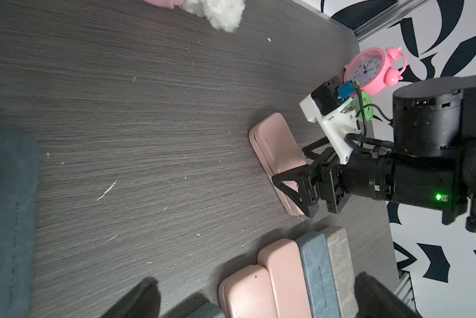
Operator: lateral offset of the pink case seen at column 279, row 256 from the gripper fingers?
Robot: 38 millimetres to the right
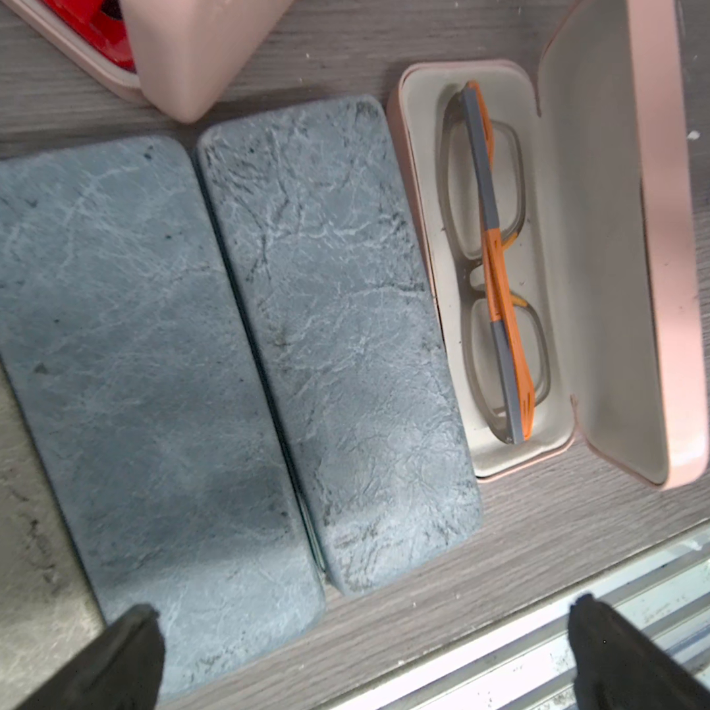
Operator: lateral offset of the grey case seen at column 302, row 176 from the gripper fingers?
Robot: 18 millimetres to the left
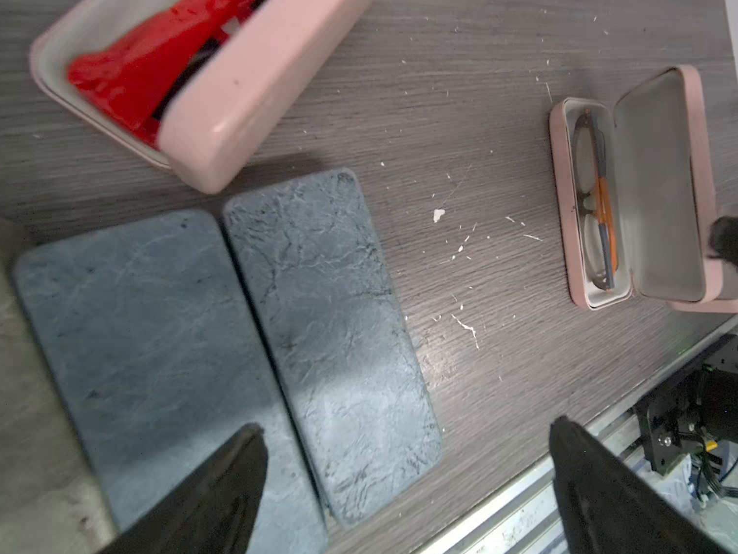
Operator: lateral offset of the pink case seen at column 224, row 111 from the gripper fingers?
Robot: 54 millimetres to the left
